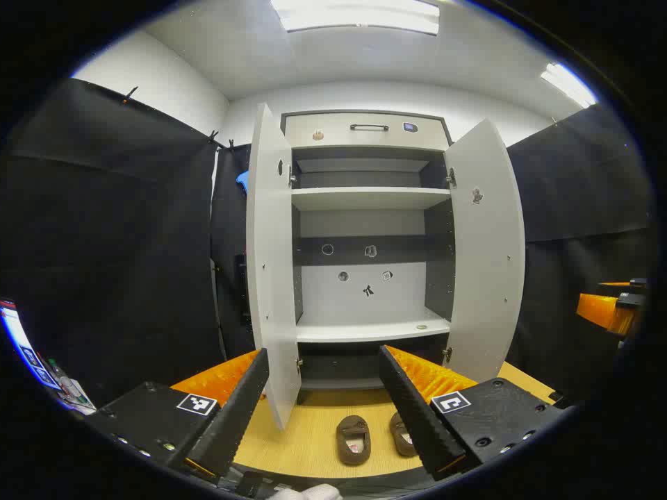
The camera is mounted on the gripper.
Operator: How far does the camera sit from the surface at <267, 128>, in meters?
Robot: 0.365 m.
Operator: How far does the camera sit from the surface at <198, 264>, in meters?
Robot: 0.990 m.
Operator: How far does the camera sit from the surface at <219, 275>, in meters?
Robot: 1.133 m.
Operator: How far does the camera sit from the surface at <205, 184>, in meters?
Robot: 1.034 m.
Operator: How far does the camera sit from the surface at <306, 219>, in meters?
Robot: 0.857 m.
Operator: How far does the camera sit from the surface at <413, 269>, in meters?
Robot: 0.868 m.
